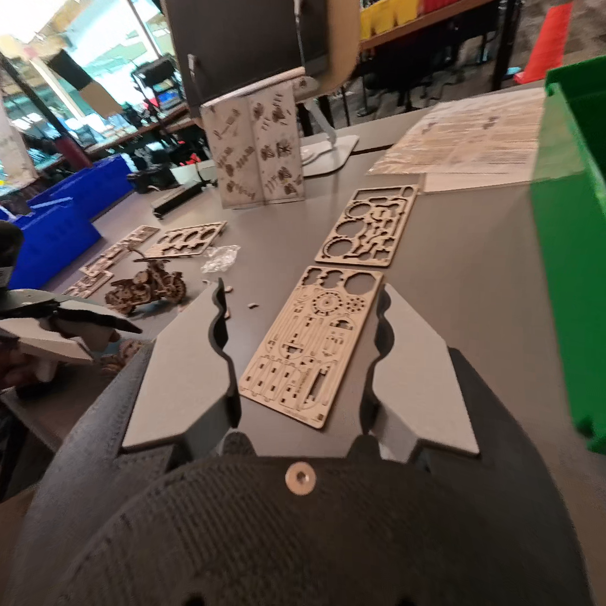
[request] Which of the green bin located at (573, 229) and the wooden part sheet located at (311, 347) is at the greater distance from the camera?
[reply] The wooden part sheet
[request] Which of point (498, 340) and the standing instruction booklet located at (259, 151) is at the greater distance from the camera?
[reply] The standing instruction booklet located at (259, 151)
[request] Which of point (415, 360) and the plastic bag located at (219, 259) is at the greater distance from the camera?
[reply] The plastic bag located at (219, 259)
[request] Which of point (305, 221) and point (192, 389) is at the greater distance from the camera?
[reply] Point (305, 221)
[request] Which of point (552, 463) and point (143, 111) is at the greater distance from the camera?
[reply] Point (143, 111)
